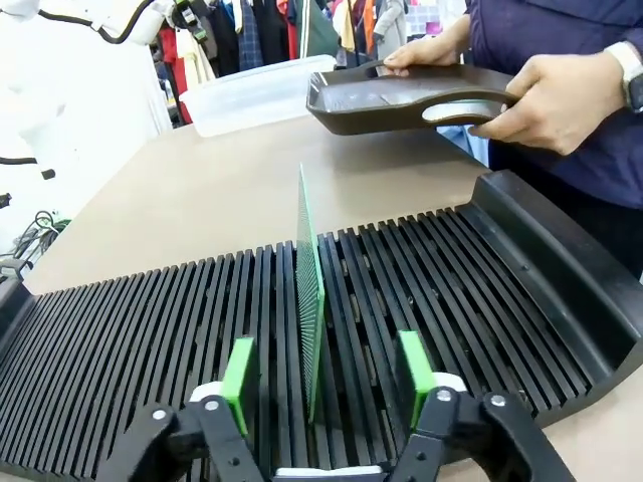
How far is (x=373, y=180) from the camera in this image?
0.381m

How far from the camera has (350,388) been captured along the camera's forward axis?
169mm

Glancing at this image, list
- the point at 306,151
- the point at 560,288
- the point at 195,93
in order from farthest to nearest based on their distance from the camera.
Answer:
1. the point at 195,93
2. the point at 306,151
3. the point at 560,288

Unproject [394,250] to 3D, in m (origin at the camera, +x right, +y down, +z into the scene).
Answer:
(0.050, 0.001, 0.252)

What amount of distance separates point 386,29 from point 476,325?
3.198 metres

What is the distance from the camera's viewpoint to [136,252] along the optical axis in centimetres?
33.8

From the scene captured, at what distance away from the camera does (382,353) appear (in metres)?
0.183

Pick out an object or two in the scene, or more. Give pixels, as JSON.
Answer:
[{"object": "PCB", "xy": [308, 291]}]

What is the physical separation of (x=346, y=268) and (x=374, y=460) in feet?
0.453

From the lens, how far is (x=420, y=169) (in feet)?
1.274

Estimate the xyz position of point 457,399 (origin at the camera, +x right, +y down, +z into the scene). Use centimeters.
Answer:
(4.3, 4.8, 10.4)

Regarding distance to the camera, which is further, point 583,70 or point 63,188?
point 63,188

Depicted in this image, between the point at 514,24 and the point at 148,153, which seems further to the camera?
the point at 148,153

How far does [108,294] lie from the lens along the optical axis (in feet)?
0.850

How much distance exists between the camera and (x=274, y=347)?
201 mm

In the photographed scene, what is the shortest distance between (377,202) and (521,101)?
0.164 m

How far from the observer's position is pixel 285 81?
0.647 m

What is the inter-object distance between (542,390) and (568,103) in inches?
9.14
